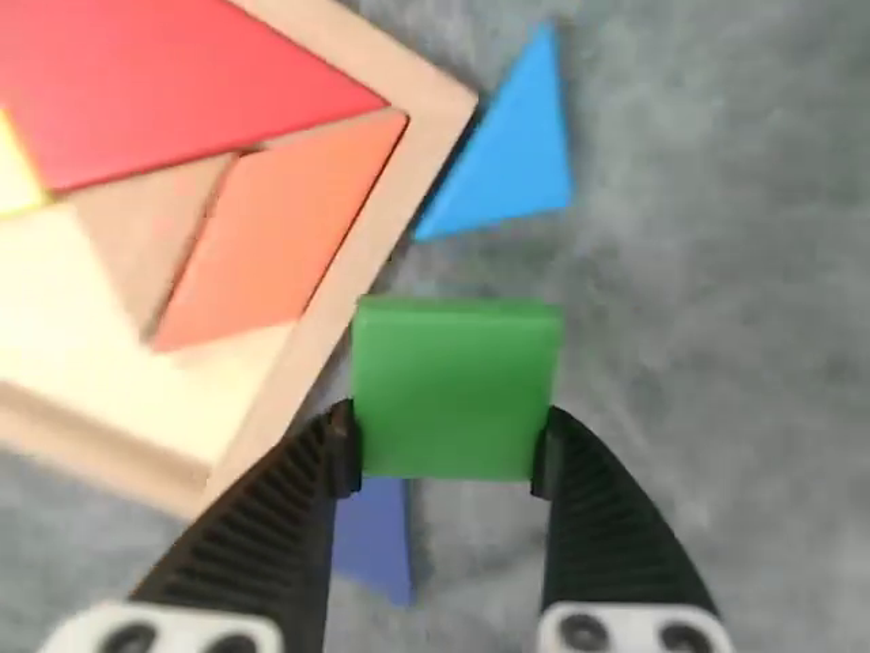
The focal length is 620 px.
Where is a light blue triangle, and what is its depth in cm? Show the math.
Pixel: (510, 143)
Endpoints: (478, 127), (574, 183)
Apparent size = sqrt((574 - 478)^2 + (183 - 127)^2) = 111 px
Physical size ≈ 2.4 cm
Distance = focal length * physical size / apparent size = 620 * 2.4 / 111 = 13.4 cm
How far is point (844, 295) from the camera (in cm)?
15.4
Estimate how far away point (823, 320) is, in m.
0.156
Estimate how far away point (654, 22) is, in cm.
12.8
